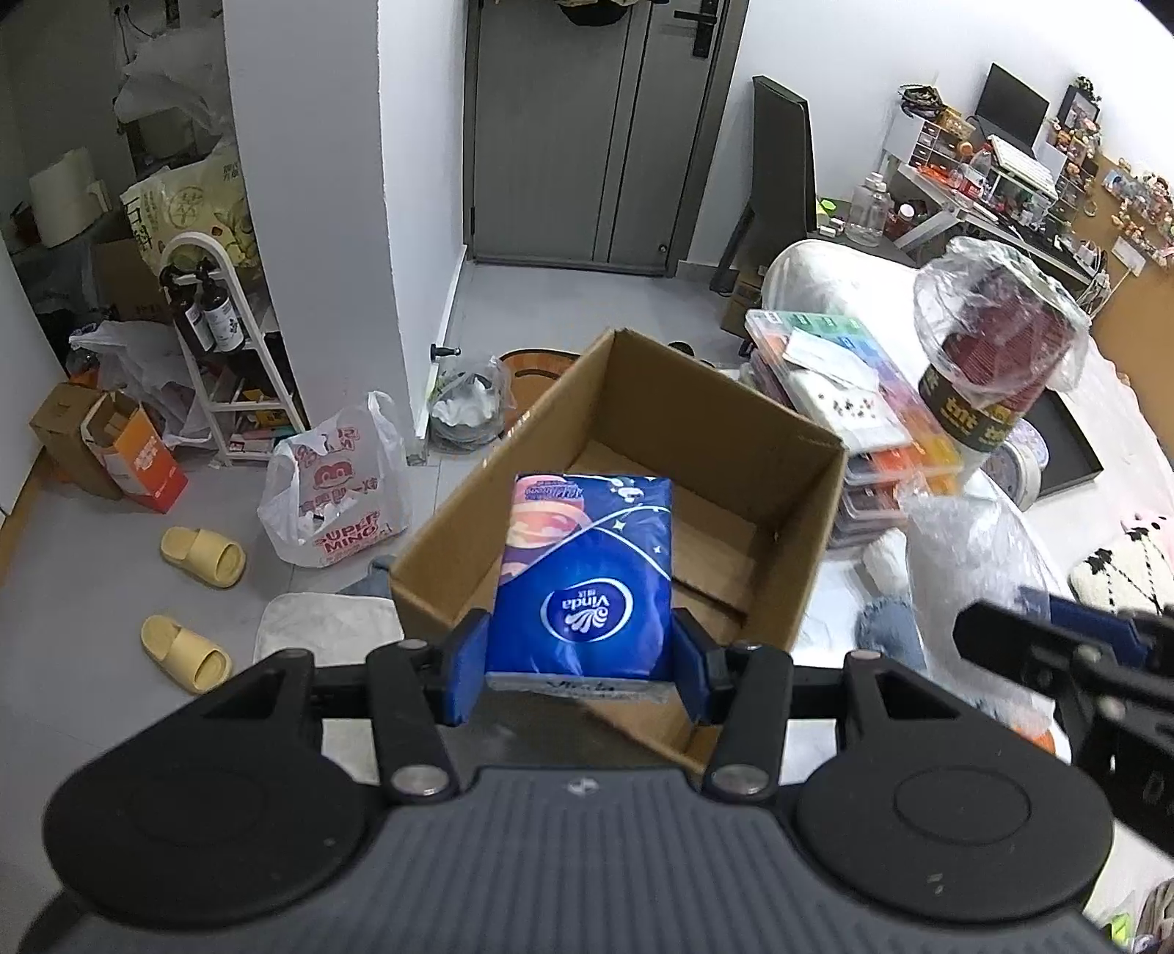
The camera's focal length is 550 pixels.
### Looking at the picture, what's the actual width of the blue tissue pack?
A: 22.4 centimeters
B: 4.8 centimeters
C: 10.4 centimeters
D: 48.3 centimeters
B

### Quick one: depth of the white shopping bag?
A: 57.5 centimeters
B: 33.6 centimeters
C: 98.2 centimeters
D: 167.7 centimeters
C

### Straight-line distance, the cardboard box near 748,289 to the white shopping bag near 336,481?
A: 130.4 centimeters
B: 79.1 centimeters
A

